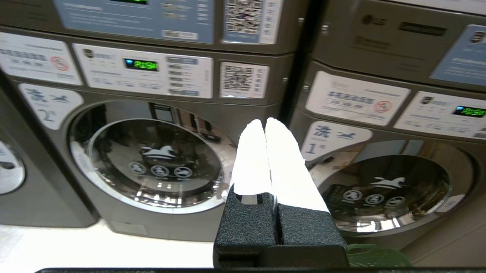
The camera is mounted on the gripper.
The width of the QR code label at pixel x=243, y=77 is 4 in.
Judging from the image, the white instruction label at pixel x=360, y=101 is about 8 in long.
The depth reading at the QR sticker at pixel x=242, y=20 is 18 in.
